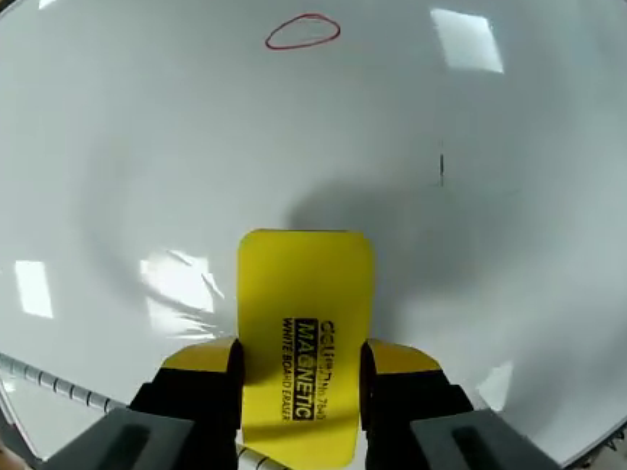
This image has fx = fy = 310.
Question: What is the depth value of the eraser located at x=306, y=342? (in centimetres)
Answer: Estimated at 10.5 centimetres.

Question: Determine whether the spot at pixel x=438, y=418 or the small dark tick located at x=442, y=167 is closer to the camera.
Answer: That would be the spot at pixel x=438, y=418.

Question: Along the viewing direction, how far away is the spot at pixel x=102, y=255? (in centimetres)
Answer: 16.1 centimetres, roughly.

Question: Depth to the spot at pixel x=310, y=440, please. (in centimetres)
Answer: Somewhere near 10.6 centimetres.

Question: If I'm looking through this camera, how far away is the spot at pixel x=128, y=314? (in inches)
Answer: Roughly 6.5 inches.

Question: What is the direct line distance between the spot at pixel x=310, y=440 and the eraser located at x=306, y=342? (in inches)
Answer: I'd say 1.8 inches.

